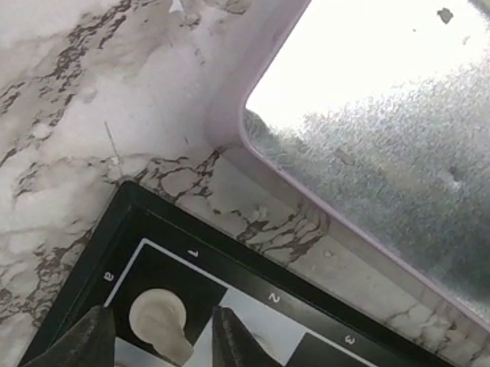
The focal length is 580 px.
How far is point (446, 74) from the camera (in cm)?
19.9
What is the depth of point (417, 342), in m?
0.221
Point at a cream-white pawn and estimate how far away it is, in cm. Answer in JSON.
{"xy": [158, 315], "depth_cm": 18.6}
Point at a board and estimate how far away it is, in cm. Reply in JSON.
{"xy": [154, 249], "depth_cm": 18.4}
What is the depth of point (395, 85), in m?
0.198
